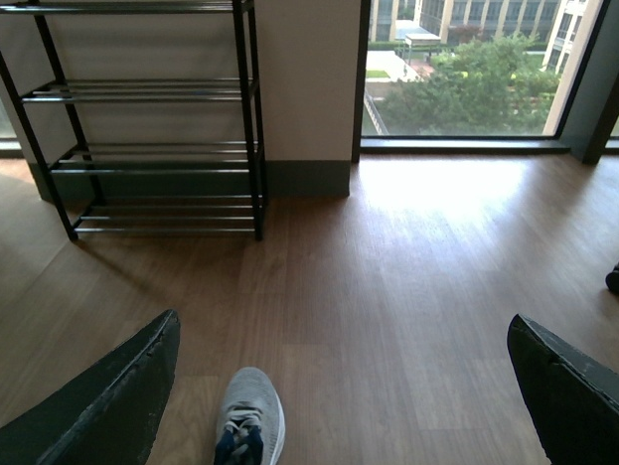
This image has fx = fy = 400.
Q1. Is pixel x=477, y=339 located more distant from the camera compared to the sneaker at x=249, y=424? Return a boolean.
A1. True

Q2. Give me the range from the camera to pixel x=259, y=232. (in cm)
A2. Estimated at 103.4 cm.

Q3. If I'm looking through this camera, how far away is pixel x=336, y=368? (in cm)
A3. Maybe 69.2 cm.

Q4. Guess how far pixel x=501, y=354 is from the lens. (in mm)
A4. Close to 718 mm.

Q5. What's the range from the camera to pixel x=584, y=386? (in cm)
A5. I'd estimate 7.4 cm.

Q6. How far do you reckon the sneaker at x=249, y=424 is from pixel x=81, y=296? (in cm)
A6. ~50.9 cm

